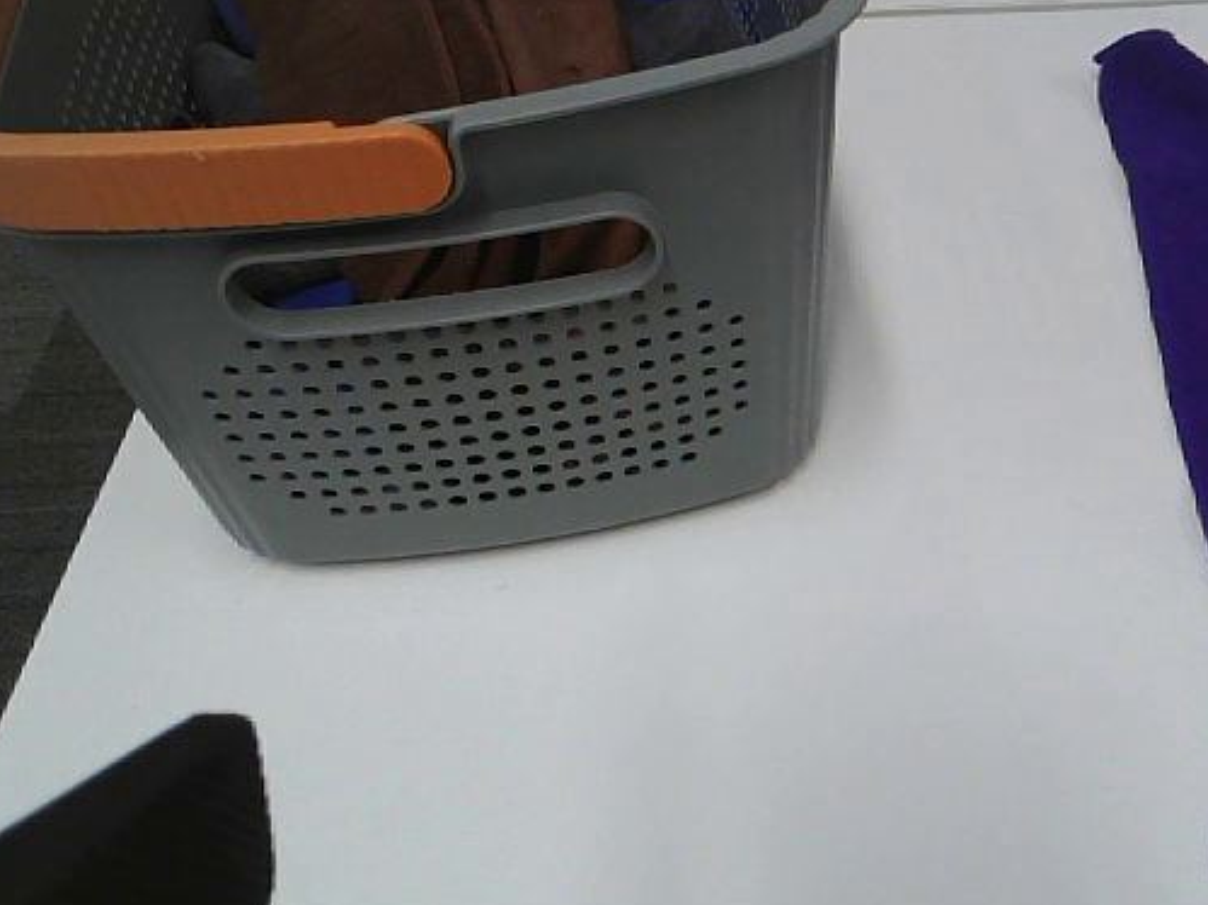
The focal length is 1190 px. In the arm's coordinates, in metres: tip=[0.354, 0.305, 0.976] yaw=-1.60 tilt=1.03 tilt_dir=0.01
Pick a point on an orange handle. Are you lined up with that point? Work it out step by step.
Orange handle: at (206, 170)
Spot straight below the gripper: below the picture
Error right in the picture: about -0.140 m
Error up in the picture: about 0.202 m
Picture right, in the arm's axes = (cos(yaw), sin(yaw)) = (cos(-1.60), sin(-1.60)) = (-0.029, -1.000)
Picture up, in the arm's axes = (-sin(yaw), cos(yaw)) = (1.000, -0.029)
Move = error right * picture right + error up * picture up = -0.140 * (-0.029, -1.000) + 0.202 * (1.000, -0.029) = (0.206, 0.134) m
New position = tip + move = (0.354, 0.305) + (0.206, 0.134) = (0.560, 0.439) m
Length of the move = sqrt(0.206^2 + 0.134^2) = 0.246 m
Lined up (within 0.02 m)? 0.246 >= 0.02, so no
